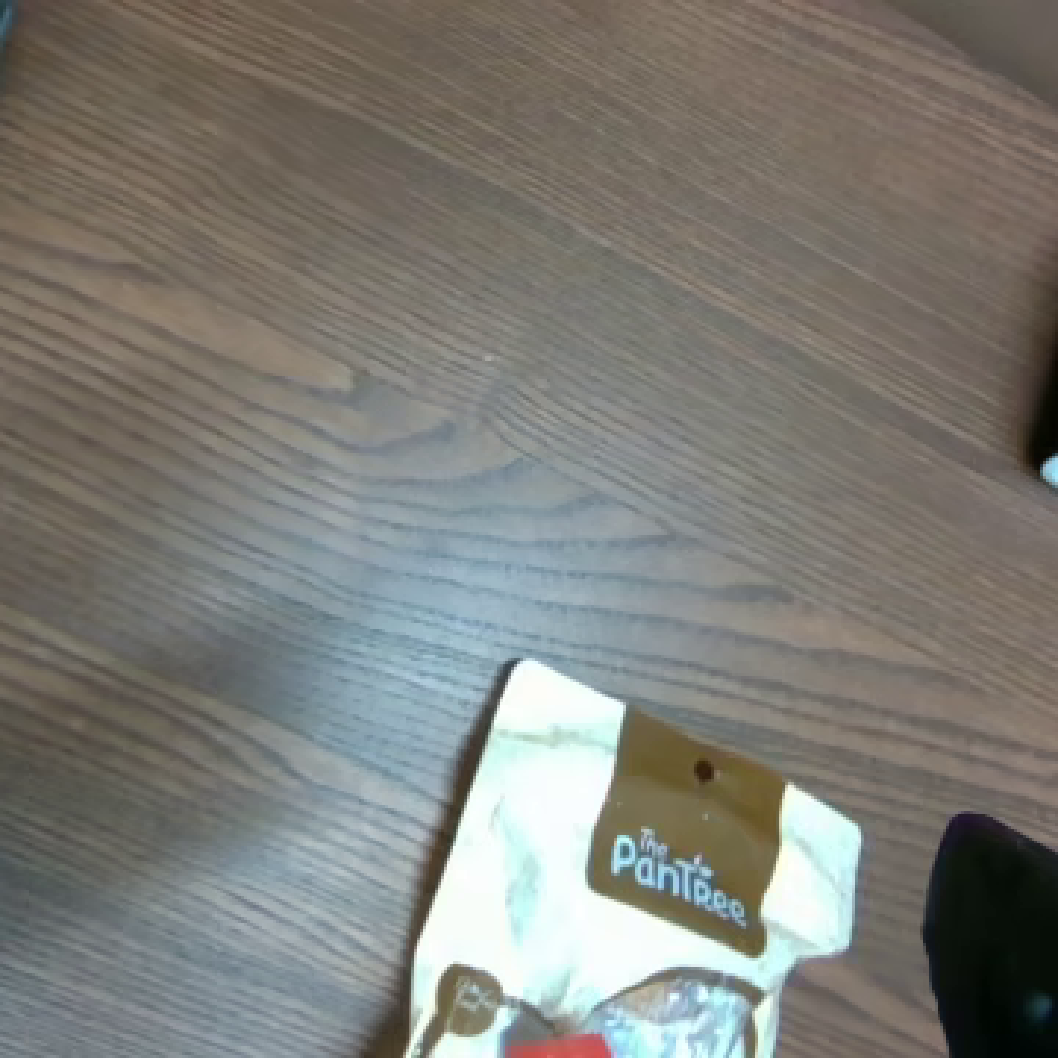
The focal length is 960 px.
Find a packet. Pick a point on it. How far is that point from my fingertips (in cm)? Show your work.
Where the fingertips would meet: at (399, 869), depth: about 9.5 cm
Packet: at (650, 868), depth: about 31.7 cm
Ahead = object depth - fingertip depth = 31.7 - 9.5 = 22.2 cm
Right of the fingertips: about 8.1 cm
Down from the fingertips: about 7.8 cm
Straight-line distance = sqrt(ahead^2 + right^2 + down^2) = sqrt(22.2^2 + 8.1^2 + 7.8^2) = 24.9 cm
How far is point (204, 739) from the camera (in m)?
0.314
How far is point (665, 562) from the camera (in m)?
0.356
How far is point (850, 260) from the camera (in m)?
0.388
